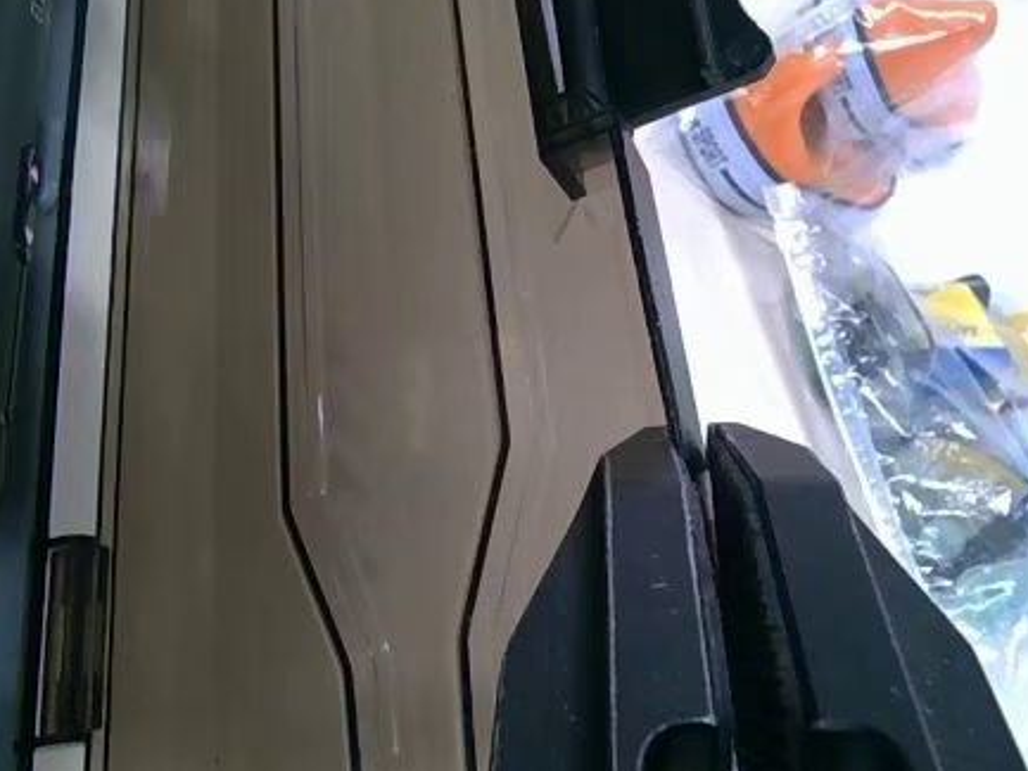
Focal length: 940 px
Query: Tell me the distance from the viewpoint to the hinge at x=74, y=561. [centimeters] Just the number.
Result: 14.9
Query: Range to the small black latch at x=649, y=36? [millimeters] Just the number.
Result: 112
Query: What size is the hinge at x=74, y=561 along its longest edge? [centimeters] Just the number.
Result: 3.1
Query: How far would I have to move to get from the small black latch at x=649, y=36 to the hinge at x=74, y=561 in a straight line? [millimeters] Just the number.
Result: 118
